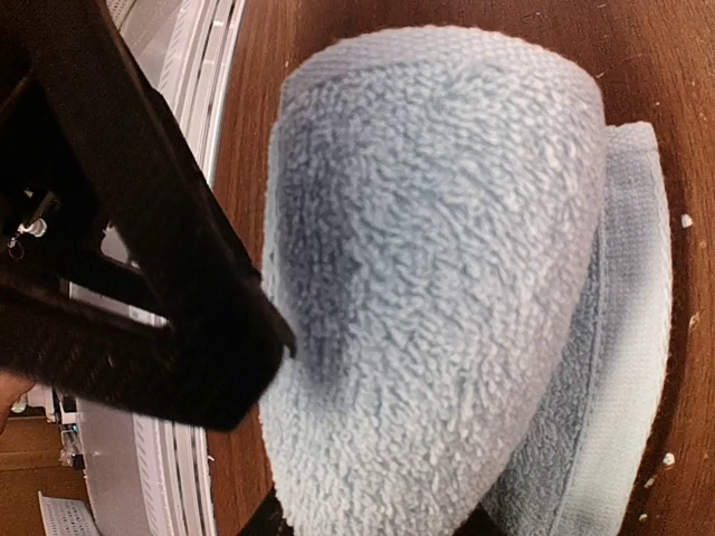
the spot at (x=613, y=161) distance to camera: 73mm
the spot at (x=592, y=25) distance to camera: 75mm
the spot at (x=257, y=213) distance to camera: 158mm
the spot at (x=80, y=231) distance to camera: 89mm
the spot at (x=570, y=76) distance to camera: 45mm
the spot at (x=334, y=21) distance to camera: 138mm
